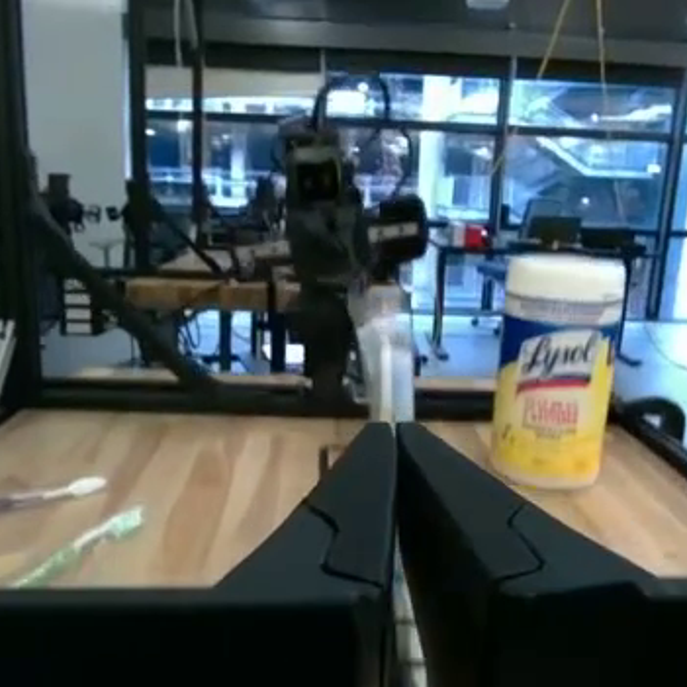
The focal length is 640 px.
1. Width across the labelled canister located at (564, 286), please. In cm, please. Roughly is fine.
10 centimeters
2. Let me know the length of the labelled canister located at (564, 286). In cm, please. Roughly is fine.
21 centimeters
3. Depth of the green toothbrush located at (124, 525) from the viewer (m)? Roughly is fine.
0.49 meters
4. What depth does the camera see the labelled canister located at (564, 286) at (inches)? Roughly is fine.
22 inches
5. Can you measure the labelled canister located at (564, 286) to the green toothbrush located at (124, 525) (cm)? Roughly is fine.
41 centimeters
